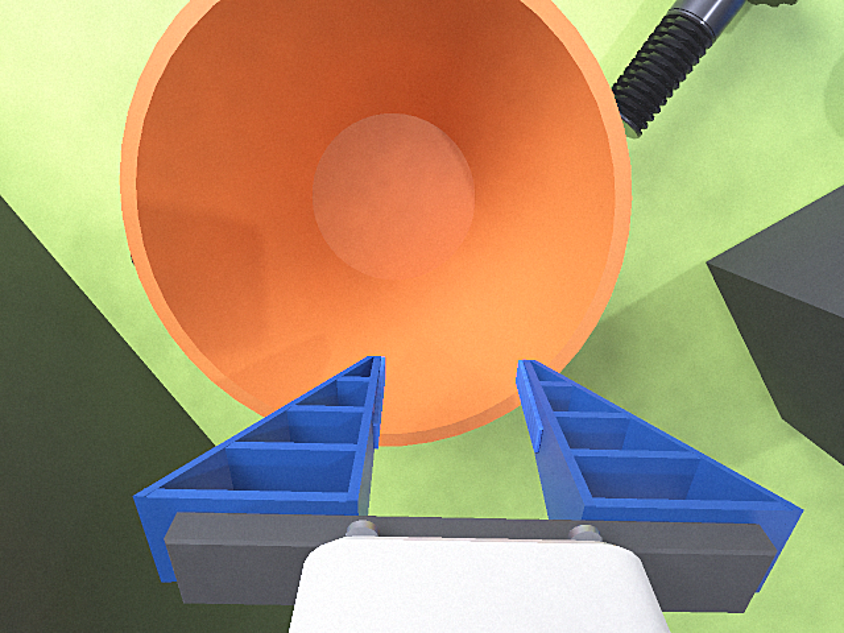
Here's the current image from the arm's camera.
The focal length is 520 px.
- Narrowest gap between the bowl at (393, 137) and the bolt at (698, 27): 1.2 inches
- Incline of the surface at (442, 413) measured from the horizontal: 74°
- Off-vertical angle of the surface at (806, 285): 0°
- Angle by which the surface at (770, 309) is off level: 90°
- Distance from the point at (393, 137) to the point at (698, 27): 4.4 inches
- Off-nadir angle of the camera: 18°
